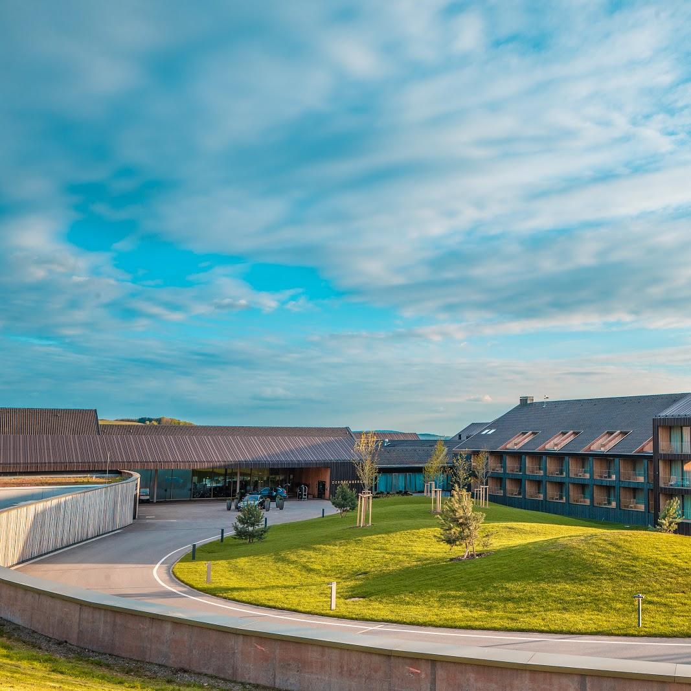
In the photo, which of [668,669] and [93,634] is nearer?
[668,669]

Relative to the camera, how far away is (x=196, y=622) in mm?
11773

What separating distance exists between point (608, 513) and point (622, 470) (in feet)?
11.6

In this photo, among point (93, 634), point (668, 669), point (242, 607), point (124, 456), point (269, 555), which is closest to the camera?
point (668, 669)

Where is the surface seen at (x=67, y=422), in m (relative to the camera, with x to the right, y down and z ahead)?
(-25.33, 7.01, 59.38)

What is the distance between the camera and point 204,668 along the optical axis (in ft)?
38.3

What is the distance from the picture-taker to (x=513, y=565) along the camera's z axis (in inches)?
883

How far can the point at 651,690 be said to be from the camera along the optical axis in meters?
9.42

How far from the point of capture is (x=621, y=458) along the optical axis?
5091 centimetres

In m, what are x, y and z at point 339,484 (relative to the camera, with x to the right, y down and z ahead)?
(-0.60, 12.77, 60.12)

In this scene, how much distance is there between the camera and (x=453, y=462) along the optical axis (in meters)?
61.4

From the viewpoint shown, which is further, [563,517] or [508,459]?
[508,459]

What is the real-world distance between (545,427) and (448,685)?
54.3 m

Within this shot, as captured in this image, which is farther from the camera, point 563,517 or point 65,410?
point 65,410

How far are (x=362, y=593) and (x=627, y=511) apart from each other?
114 ft

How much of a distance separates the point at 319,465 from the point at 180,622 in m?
48.8

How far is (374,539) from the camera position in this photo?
98.5ft

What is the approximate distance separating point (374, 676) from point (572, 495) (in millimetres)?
48339

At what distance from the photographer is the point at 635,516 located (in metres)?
48.5

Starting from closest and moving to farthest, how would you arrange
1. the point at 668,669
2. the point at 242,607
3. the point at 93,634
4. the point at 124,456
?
the point at 668,669
the point at 93,634
the point at 242,607
the point at 124,456

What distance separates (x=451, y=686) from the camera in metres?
10.2

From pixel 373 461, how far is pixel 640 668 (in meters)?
39.6

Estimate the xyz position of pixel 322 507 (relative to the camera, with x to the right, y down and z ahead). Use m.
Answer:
(-1.88, 13.05, 52.62)
